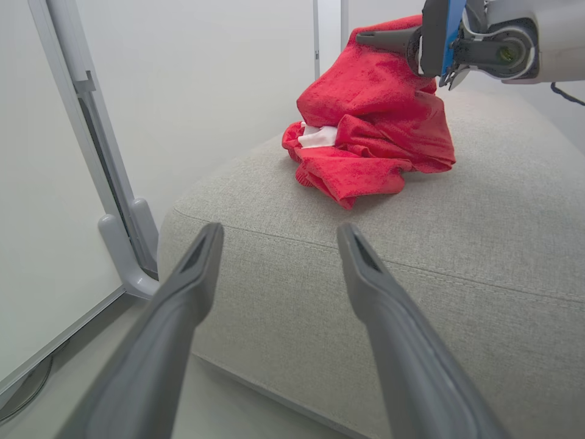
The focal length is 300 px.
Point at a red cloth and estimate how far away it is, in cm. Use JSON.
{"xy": [369, 98], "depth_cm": 28.7}
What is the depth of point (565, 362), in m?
0.200
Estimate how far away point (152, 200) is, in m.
0.696
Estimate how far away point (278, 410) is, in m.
0.474
